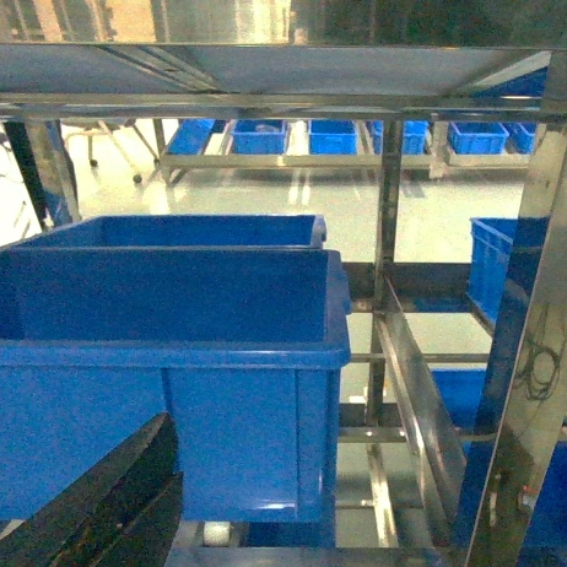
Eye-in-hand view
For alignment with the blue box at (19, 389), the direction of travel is left.
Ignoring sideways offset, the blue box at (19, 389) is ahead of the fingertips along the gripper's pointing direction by 9 in.
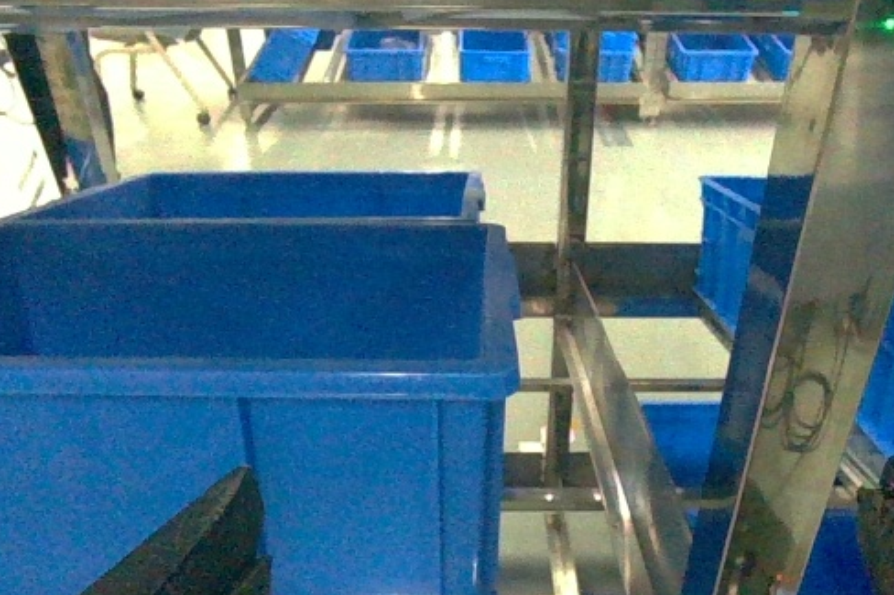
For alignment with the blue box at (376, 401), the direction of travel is left.
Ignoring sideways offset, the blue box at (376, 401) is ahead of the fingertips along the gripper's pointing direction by 9 in.
